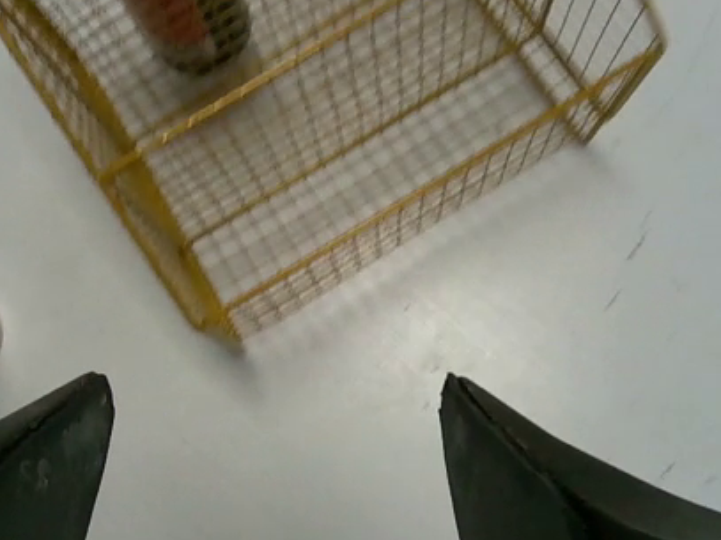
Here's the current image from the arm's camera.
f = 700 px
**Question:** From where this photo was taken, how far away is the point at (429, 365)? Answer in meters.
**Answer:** About 0.425 meters.

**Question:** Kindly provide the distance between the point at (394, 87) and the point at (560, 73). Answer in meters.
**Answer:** Close to 0.106 meters.

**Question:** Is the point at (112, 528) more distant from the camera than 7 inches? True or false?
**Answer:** True.

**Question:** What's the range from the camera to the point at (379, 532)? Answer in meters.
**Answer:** Roughly 0.403 meters.

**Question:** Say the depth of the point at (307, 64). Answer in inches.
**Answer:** Depth: 18.4 inches.

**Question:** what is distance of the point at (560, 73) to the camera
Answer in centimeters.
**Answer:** That's 46.1 centimeters.

